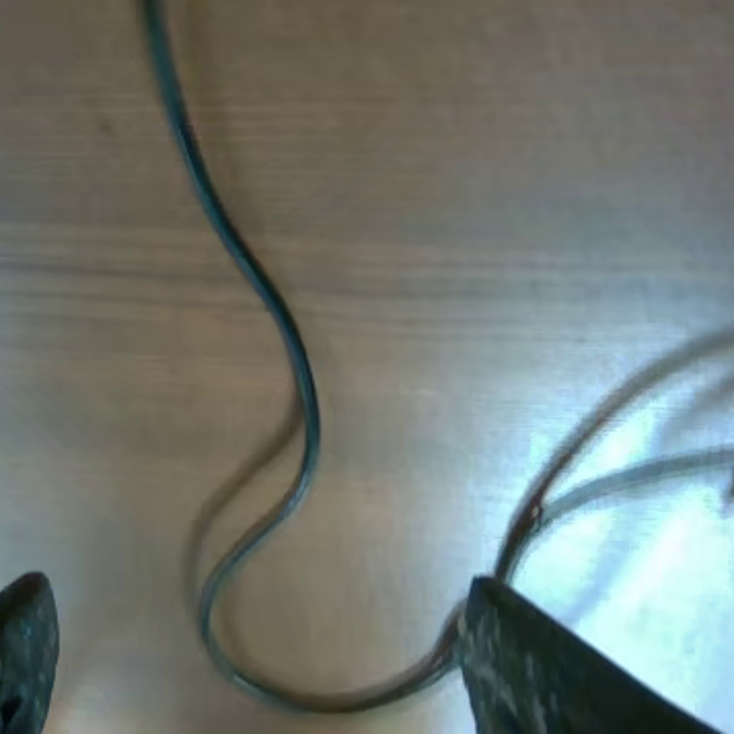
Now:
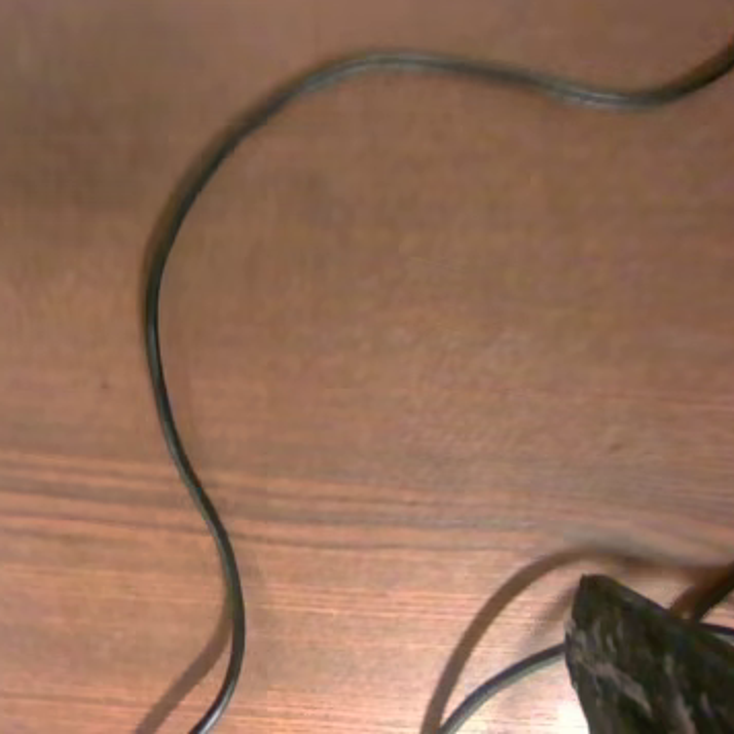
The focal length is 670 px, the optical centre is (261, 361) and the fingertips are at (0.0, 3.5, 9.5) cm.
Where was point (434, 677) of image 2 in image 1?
[545, 455]
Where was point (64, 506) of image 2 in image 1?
[86, 286]
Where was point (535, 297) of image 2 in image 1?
out of view
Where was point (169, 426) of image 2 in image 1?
[207, 192]
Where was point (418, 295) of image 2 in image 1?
out of view
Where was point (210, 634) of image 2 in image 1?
[278, 415]
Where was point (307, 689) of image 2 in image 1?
[393, 468]
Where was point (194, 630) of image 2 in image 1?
[259, 411]
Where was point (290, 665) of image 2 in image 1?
[374, 445]
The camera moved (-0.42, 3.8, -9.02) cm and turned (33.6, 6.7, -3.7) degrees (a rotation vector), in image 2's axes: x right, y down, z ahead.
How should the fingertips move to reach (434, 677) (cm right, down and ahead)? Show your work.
In image 1: (545, 455)
Lens distortion: small
With the camera's turn undone = (545, 455) rotated by (-33.6, -6.7, 3.7) degrees = (506, 960)
Shift in y = 960 − 677 = 283 px
Pixels from centre = 960 − 361 = 599 px
Depth = (focal length × move down − pixels from centre × move ahead) / shift = (670 × 3.8 − 599 × (-9.02)) / 283 = (2546 − (-5402.98)) / 283 = 7948.98 / 283 = 28.1 cm
Right of the camera ≈ 7.4 cm
Down from the camera ≈ 13.4 cm
Offset = (right, down, depth) − fingertips = (7.4, 13.4, 28.1) − (0.0, 3.5, 9.5) = (7.4, 9.9, 18.6) cm
Between the fingers? no
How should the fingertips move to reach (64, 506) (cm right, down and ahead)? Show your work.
In image 1: (86, 286)
Lens distortion: small
With the camera's turn undone = (86, 286) rotated by (-33.6, -6.7, 3.7) degrees = (-37, 694)
Shift in y = 694 − 506 = 188 px
Pixels from centre = 694 − 361 = 333 px
Depth = (focal length × move down − pixels from centre × move ahead) / shift = (670 × 3.8 − 333 × (-9.02)) / 188 = (2546 − (-3003.66)) / 188 = 5549.66 / 188 = 29.5 cm
Right of the camera = (x − centre x) × depth / focal length = (64 − 261) × 29.5 / 670 = -8.7 cm
Down from the camera = (y − centre y) × depth / focal length = (506 − 361) × 29.5 / 670 = 6.4 cm
Offset = (right, down, depth) − fingertips = (-8.7, 6.4, 29.5) − (0.0, 3.5, 9.5) = (-8.7, 2.9, 20.0) cm
Between the fingers? no
